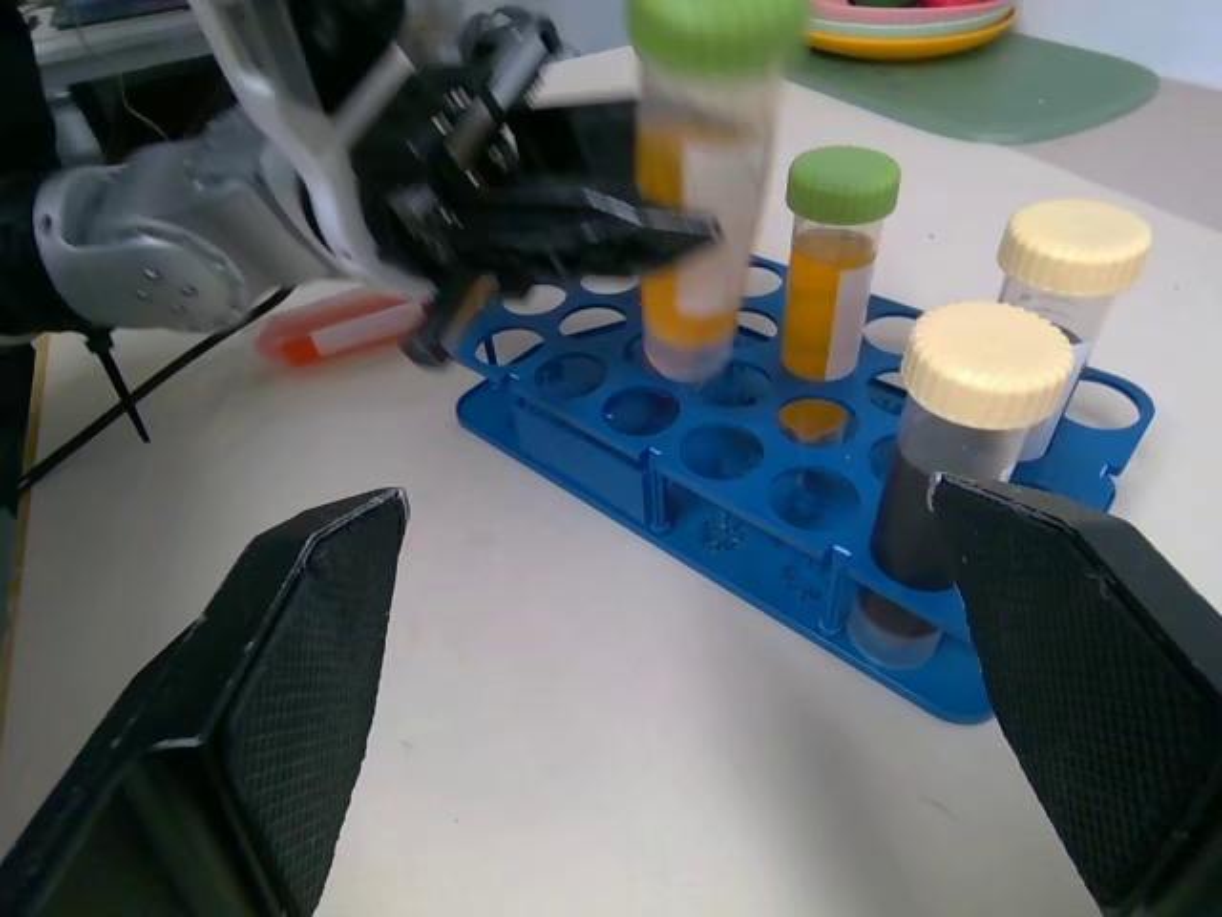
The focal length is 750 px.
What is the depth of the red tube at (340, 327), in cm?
36.9
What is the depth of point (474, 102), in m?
0.20
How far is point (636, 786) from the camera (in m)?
0.21
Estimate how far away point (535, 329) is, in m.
0.31
